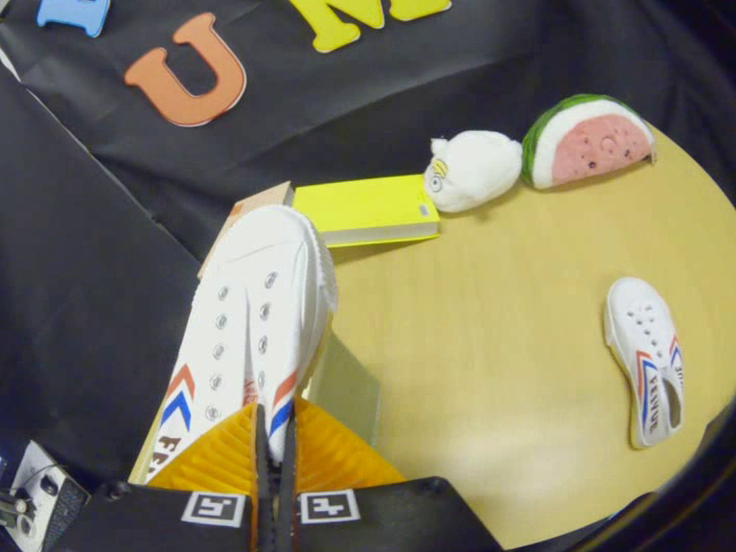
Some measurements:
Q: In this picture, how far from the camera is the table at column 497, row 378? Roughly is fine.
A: ~380 mm.
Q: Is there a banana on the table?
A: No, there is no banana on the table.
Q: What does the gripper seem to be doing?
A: It seems to be picking up or placing a shoe.
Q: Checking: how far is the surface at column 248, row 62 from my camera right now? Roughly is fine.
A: ~613 mm.
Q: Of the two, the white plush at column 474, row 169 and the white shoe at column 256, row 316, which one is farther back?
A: The white plush.
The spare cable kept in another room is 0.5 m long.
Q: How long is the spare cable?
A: 0.5 m
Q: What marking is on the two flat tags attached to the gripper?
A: They have black-and-white square patterns on them.
